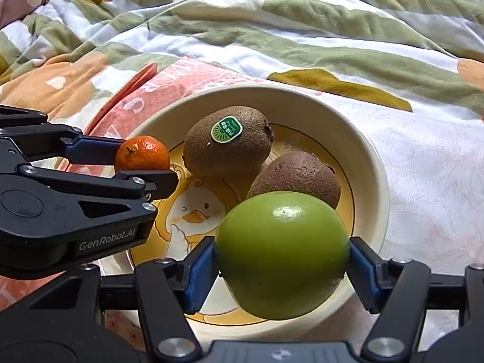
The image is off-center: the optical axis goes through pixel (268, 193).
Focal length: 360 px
**Question:** Hey, could you tell me where the green apple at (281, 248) sits relative to the gripper camera? Give me x, y, z in mm, with the axes defined as x forward, y left, z up.
**Answer:** (114, -1, -29)

